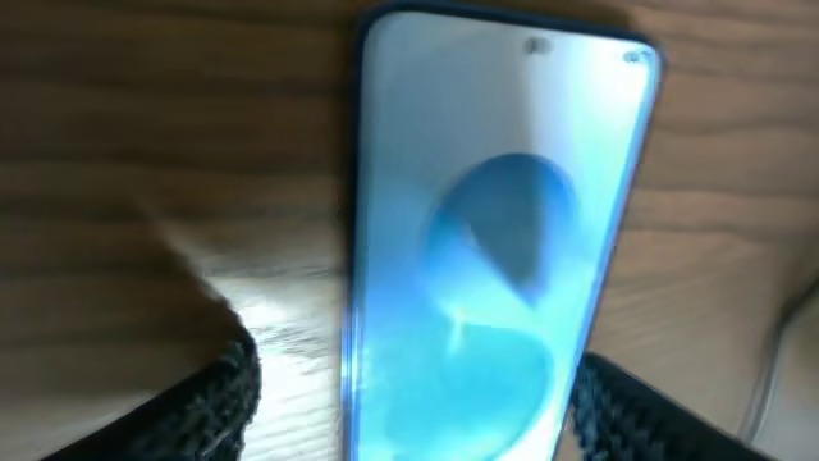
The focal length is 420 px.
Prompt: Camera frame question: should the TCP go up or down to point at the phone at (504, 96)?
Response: Up

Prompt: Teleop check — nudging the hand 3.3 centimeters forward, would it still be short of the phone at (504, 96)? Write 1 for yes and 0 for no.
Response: 0

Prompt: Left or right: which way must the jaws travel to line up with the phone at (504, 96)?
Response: Right

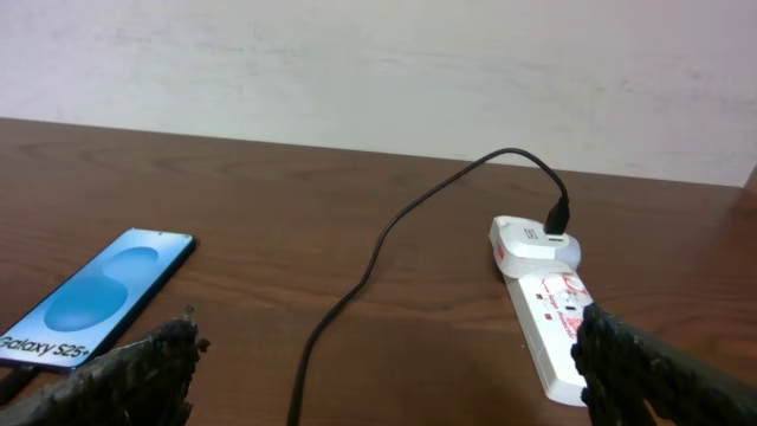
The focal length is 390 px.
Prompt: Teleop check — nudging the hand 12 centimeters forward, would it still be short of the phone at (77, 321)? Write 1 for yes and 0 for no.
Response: 1

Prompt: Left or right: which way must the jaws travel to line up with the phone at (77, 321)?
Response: Left

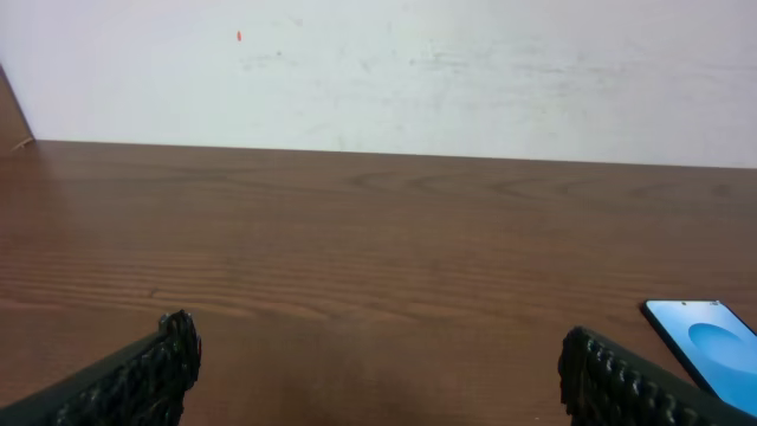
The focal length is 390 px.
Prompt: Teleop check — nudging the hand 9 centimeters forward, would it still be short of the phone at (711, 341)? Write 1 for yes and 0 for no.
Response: 1

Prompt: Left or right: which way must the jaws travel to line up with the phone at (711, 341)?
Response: Right

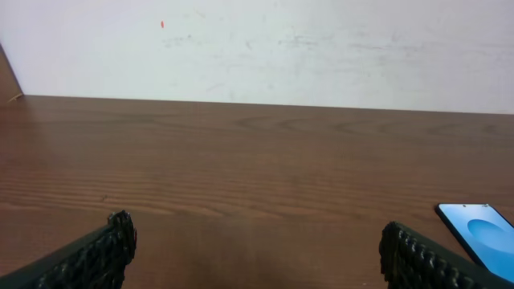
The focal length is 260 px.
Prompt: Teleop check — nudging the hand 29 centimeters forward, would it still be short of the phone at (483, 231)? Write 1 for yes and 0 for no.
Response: 0

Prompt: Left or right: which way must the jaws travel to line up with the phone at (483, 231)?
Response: Right

